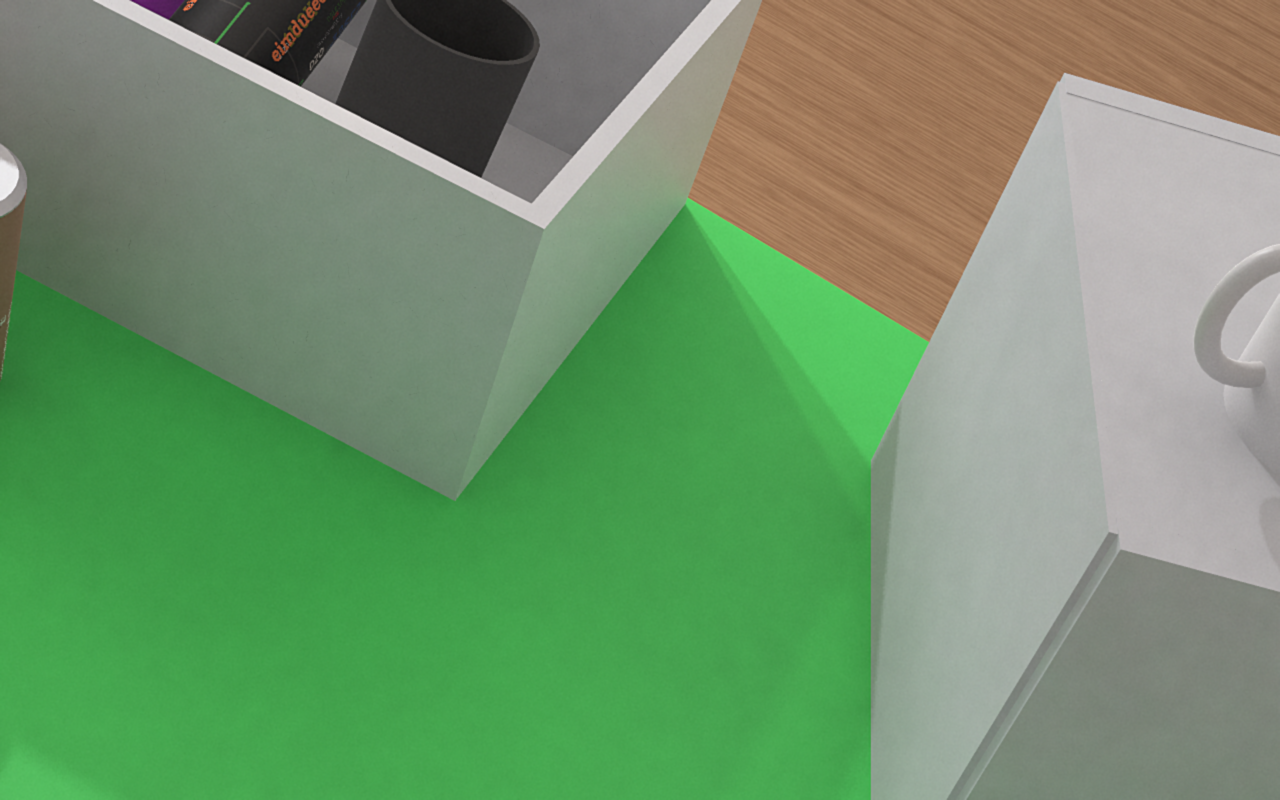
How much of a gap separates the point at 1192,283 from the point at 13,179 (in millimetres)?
499

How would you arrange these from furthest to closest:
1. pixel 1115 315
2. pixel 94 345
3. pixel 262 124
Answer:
pixel 94 345 → pixel 262 124 → pixel 1115 315

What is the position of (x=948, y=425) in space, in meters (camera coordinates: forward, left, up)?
(1.058, -0.143, -0.012)

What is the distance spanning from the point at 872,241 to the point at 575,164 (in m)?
1.779

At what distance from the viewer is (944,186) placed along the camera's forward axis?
9.499ft

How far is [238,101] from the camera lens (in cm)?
100.0

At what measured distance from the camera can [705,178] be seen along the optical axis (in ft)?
9.055

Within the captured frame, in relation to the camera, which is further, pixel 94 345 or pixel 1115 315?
pixel 94 345

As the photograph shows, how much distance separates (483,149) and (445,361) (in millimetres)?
137

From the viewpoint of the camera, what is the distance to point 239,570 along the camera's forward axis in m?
1.013

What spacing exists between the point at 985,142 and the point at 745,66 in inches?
13.11

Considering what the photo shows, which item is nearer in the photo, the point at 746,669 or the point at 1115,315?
the point at 1115,315

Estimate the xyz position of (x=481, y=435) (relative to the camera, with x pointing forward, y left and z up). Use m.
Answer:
(1.065, 0.074, -0.017)

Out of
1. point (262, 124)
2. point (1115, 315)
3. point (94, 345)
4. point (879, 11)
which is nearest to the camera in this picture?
point (1115, 315)

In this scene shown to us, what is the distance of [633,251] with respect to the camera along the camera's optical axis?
121.9 cm

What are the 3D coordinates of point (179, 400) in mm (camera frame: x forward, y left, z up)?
(1079, 218, 0)

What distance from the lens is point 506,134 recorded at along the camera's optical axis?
51.32 inches

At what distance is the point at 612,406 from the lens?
1.163 meters

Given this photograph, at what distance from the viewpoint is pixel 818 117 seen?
292.9 centimetres

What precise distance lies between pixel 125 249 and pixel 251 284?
6.8cm

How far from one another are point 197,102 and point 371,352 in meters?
0.138

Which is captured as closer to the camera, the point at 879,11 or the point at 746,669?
the point at 746,669

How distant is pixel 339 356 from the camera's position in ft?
3.478
